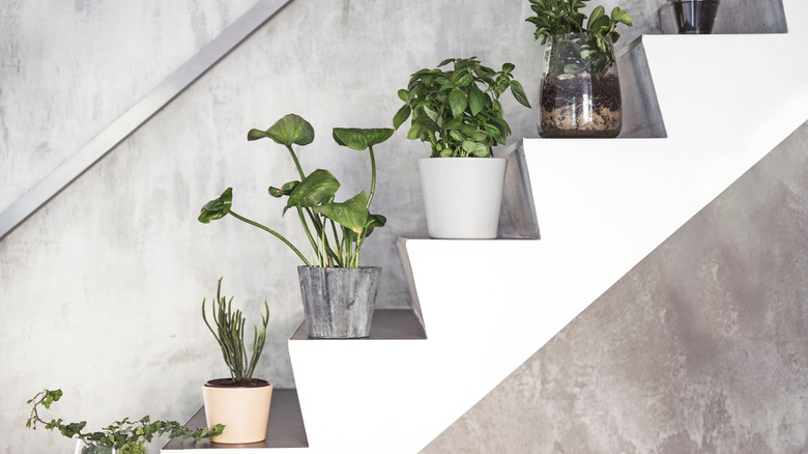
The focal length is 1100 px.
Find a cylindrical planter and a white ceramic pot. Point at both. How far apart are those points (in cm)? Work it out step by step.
Cylindrical planter: at (579, 90), depth ~ 194.5 cm
White ceramic pot: at (462, 196), depth ~ 191.7 cm
Gap in the image plane ~ 28.0 cm
Depth gap = 194.5 - 191.7 = 2.8 cm
Total distance = sqrt(gap in the image plane**2 + depth gap**2) = sqrt(28.0**2 + 2.8**2) = 28.1 cm
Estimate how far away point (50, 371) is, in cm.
228.1
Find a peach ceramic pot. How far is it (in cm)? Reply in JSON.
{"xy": [237, 412], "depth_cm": 192.5}
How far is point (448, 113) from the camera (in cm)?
196.2
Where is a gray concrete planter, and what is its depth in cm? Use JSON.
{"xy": [339, 301], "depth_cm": 190.4}
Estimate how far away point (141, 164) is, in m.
2.302
